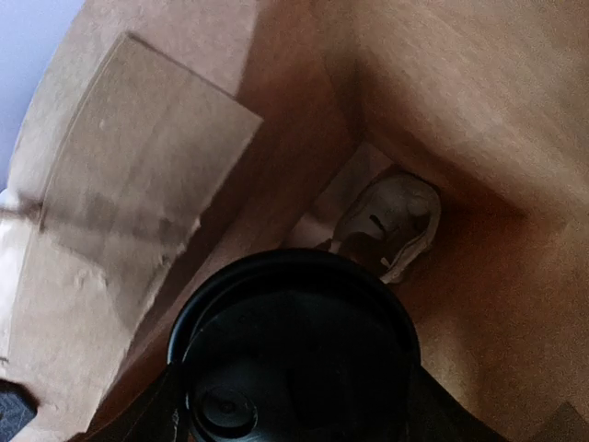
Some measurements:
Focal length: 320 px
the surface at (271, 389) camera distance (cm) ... 7.9
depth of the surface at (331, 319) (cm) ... 8.4
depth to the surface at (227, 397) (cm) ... 7.8
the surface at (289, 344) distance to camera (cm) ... 8.3
